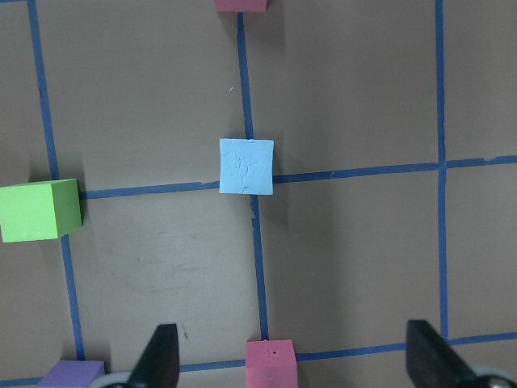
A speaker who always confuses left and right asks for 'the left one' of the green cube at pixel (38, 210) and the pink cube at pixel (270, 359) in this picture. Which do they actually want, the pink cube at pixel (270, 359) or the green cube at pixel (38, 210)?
The pink cube

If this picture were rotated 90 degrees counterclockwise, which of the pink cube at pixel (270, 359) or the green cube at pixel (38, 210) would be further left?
The green cube

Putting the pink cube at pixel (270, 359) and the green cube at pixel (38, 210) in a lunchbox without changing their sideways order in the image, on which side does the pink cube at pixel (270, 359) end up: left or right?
Right

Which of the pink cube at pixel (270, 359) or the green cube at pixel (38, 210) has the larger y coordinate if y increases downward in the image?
The pink cube

